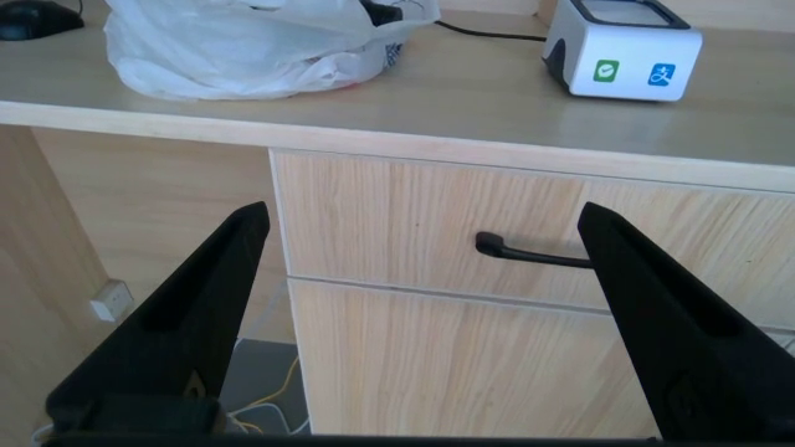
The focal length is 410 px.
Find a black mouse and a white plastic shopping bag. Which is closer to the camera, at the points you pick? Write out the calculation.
Black mouse: at (29, 25), depth: about 41.9 cm
White plastic shopping bag: at (194, 49), depth: about 27.8 cm
Depths: 27.8 < 41.9
Closer: white plastic shopping bag
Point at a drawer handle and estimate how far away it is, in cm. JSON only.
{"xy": [490, 242], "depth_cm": 32.2}
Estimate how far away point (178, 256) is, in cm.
106.5
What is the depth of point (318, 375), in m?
0.48
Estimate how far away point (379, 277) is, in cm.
37.7
